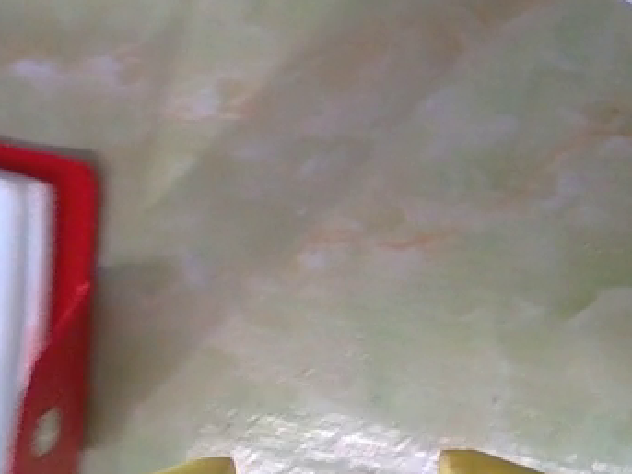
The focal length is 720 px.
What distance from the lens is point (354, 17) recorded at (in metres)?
0.150

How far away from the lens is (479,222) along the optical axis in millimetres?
144

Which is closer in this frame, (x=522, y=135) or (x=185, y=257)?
(x=522, y=135)

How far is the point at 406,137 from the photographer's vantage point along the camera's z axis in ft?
0.487

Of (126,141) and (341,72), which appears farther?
(126,141)

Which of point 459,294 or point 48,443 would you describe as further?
point 48,443

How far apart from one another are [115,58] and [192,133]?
29mm

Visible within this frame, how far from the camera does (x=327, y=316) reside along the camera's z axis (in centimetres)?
16.0

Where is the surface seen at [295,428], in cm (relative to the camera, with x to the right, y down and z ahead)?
(-0.5, 4.4, 16.7)

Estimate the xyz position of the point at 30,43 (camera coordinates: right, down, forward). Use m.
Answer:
(-0.075, -0.051, 0.186)

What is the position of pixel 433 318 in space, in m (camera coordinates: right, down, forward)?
(0.025, 0.017, 0.151)

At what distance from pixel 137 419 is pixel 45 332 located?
1.30 inches

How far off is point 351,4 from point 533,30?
1.51 inches

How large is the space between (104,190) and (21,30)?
0.161ft

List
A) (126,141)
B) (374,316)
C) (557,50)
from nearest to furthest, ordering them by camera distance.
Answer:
(557,50) → (374,316) → (126,141)

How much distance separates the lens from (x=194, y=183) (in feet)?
0.559

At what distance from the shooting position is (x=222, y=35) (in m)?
0.163

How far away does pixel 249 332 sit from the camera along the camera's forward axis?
0.554 feet

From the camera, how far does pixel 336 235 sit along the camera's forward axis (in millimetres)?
157

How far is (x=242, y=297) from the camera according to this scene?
168 millimetres

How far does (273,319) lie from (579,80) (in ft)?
0.273

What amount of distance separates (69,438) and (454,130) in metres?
0.126

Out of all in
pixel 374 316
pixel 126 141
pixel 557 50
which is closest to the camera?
pixel 557 50
